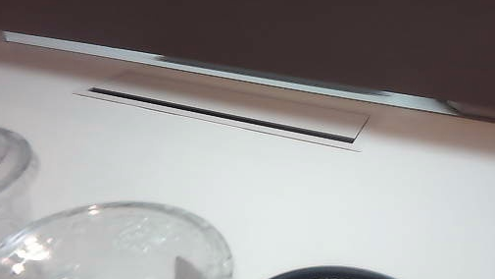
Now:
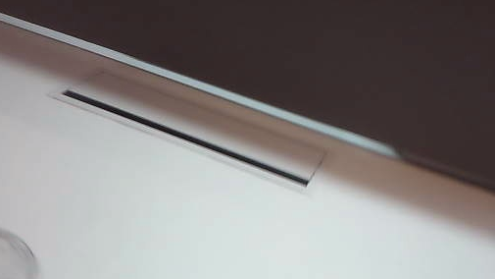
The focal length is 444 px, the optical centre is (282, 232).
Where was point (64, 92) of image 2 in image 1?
[89, 89]
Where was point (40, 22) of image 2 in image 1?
[67, 38]
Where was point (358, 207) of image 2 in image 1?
[416, 158]
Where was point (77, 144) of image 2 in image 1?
[104, 128]
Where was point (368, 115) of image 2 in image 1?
[412, 68]
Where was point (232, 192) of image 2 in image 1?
[271, 154]
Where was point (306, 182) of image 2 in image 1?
[351, 141]
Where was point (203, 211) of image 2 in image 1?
[240, 173]
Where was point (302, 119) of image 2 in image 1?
[339, 91]
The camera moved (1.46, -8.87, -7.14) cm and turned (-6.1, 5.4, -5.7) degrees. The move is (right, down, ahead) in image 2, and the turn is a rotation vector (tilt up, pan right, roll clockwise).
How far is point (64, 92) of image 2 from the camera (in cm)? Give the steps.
In image 1: (89, 89)
Lens distortion: small
Corrected for the turn = (89, 89) rotated by (6.1, -5.4, 5.7) degrees = (46, 4)
Shift in y = 4 − 92 = -88 px
Pixels from centre = 4 − 232 = -228 px
Depth = (focal length × move down − pixels from centre × move ahead) ÷ shift = (444 × (-8.87) − (-228) × (-7.14)) ÷ (-88) = (-3938.28 − 1627.92) ÷ (-88) = -5566.2 ÷ (-88) = 63.3 cm
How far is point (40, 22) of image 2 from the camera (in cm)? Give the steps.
In image 1: (67, 38)
Lens distortion: small
Corrected for the turn = (67, 38) rotated by (6.1, -5.4, 5.7) degrees = (23, -59)
Shift in y = -59 − 22 = -81 px
Pixels from centre = -59 − 232 = -291 px
Depth = (focal length × move down − pixels from centre × move ahead) ÷ shift = (444 × (-8.87) − (-291) × (-7.14)) ÷ (-81) = (-3938.28 − 2077.74) ÷ (-81) = -6016.02 ÷ (-81) = 74.3 cm
